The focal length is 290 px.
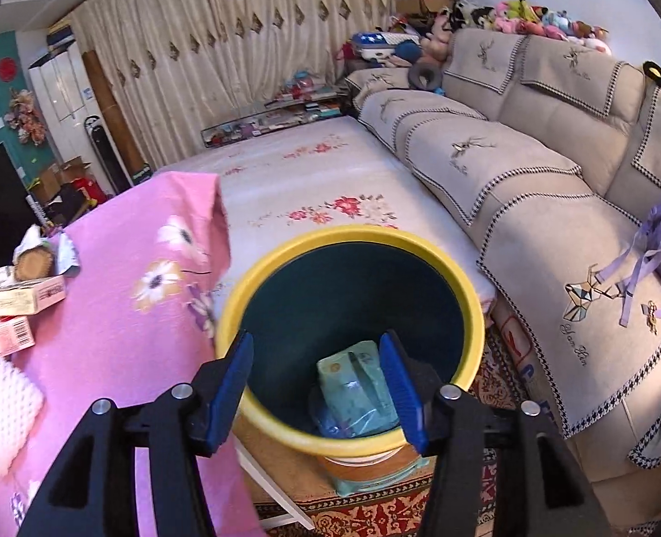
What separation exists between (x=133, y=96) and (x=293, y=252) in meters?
2.844

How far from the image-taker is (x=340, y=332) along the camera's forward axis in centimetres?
39.5

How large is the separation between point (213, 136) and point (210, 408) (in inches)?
99.50

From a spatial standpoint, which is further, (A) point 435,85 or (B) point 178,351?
(A) point 435,85

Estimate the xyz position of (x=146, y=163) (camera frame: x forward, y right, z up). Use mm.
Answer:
(2285, -1841, 1064)

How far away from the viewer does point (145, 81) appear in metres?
1.773

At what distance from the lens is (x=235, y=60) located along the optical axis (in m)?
1.969

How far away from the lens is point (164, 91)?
1.918 m

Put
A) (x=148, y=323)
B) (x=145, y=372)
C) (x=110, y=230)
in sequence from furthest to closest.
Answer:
(x=110, y=230) > (x=148, y=323) > (x=145, y=372)

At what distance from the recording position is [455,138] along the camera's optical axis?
0.917m

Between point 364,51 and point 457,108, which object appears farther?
point 364,51

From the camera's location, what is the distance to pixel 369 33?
4.991ft

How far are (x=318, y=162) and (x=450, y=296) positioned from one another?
143.2cm

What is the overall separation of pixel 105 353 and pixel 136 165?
277.2 cm

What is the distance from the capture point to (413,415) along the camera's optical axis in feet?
0.241

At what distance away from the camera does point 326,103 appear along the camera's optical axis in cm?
210.4

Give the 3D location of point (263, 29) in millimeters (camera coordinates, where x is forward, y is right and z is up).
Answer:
(1788, -550, 2089)

